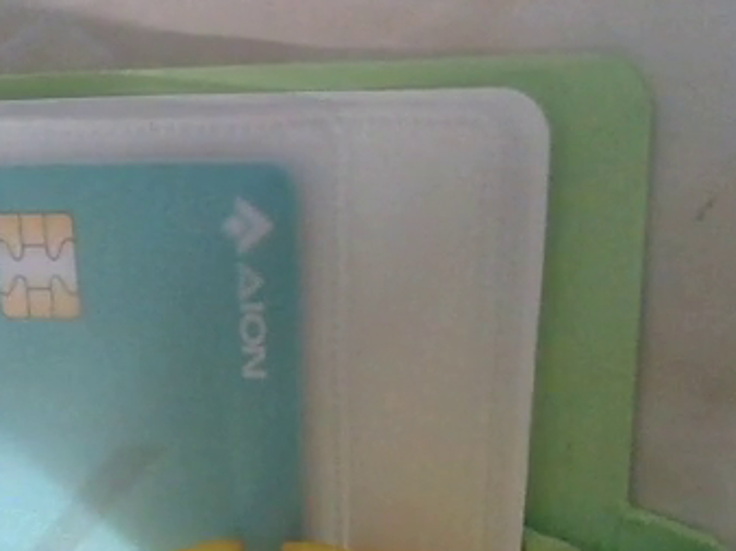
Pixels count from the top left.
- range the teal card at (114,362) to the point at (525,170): 0.04 m
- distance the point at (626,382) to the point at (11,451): 0.06 m
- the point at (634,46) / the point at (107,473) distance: 0.06 m
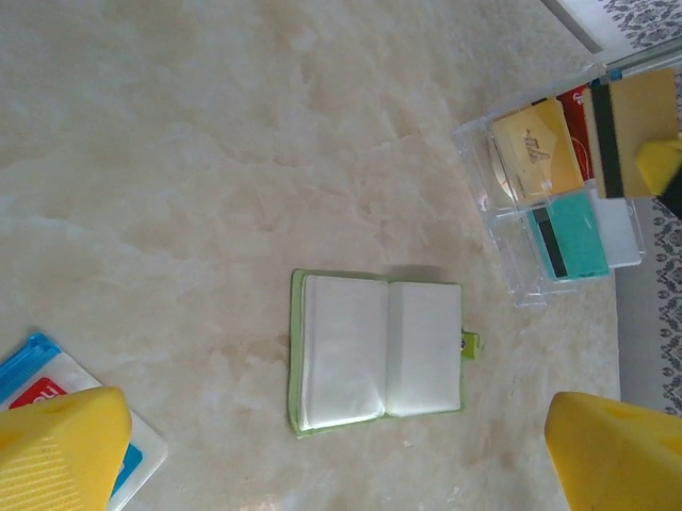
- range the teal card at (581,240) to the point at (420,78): 0.22 m
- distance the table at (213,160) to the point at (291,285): 0.09 m
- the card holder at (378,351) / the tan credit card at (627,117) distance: 0.24 m
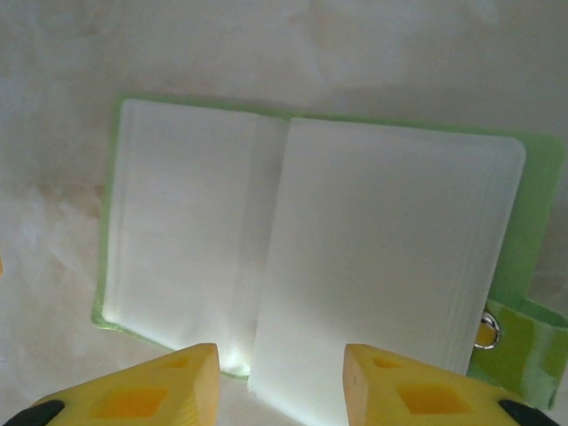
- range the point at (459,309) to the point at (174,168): 0.11 m
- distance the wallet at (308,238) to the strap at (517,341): 0.06 m
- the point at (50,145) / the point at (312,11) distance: 0.13 m
